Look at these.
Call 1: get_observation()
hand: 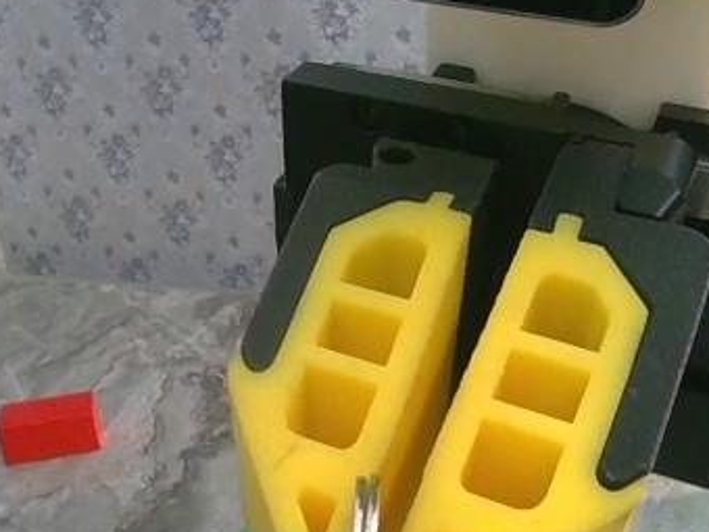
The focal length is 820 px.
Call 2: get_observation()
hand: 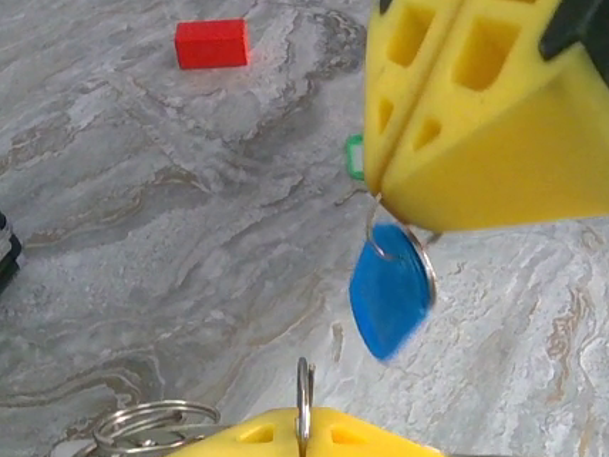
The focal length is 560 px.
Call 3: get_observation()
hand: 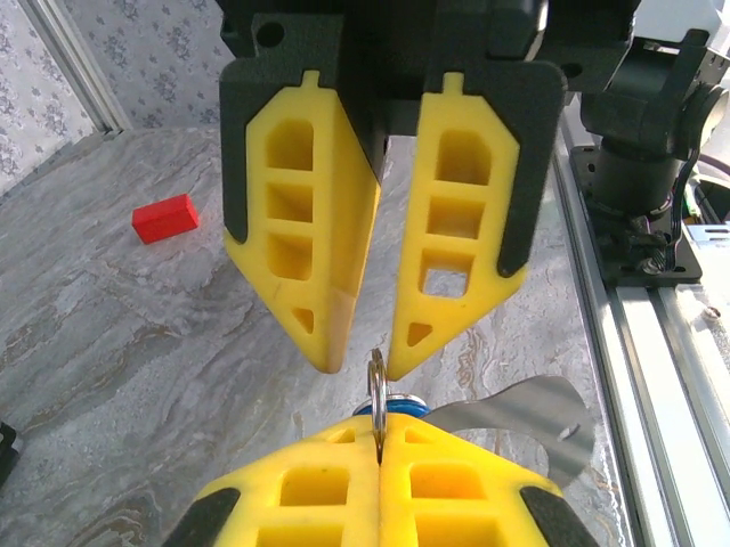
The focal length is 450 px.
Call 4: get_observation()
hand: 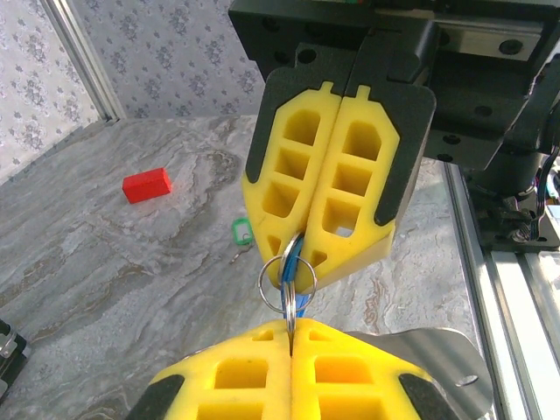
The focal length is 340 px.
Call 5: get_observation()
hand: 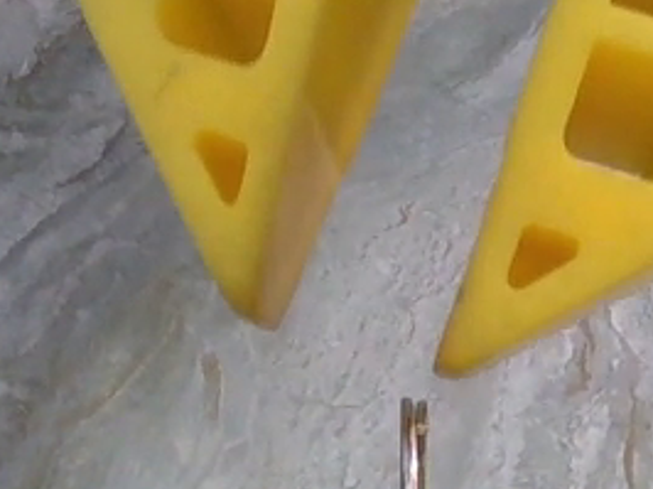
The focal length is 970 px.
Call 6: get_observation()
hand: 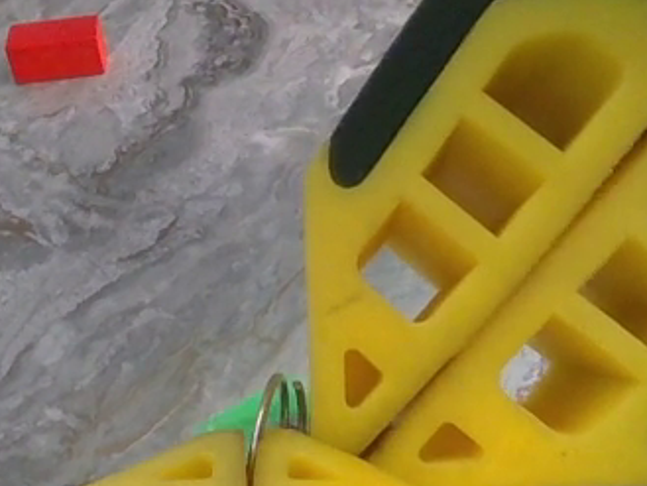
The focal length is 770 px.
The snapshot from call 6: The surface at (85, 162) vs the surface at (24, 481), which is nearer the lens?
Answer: The surface at (24, 481).
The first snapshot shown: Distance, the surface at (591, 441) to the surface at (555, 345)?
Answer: 1.4 cm.
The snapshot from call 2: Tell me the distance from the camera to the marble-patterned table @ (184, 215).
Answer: 37.5 cm.
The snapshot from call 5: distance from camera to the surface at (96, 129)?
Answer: 39.2 cm.
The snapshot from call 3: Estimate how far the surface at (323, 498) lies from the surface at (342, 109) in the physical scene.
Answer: 7.5 cm.
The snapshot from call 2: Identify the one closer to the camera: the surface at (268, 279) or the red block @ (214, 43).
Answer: The surface at (268, 279).
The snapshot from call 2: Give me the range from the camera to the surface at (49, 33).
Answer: 53.8 cm.
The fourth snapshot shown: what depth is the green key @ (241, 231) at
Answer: 41.4 cm.
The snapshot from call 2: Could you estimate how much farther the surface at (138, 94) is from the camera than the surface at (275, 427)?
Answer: 38.5 cm.
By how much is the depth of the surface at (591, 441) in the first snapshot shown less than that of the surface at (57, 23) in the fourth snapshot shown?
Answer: 59.6 cm.
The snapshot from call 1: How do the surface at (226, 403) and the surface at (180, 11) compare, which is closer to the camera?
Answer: The surface at (226, 403).
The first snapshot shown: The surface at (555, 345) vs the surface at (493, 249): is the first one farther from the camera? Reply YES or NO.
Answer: NO.
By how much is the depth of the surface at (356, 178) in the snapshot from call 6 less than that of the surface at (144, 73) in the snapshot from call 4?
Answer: 67.8 cm.
